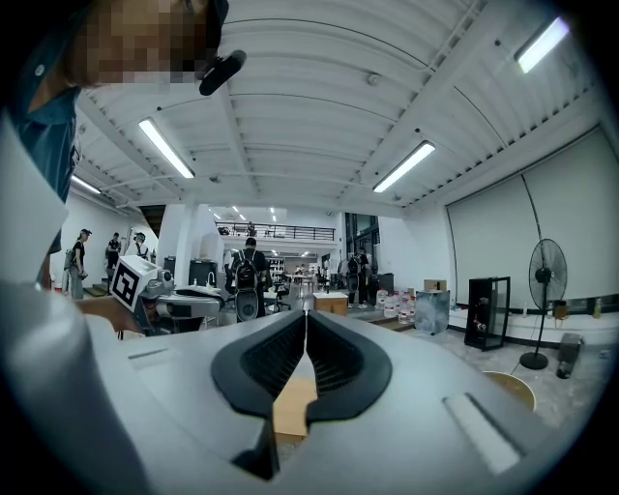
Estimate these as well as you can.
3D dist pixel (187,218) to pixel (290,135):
2.84 m
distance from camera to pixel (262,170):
2.37 m
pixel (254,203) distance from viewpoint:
3.15 m
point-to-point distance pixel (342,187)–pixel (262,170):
1.60 m
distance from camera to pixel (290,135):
1.65 m
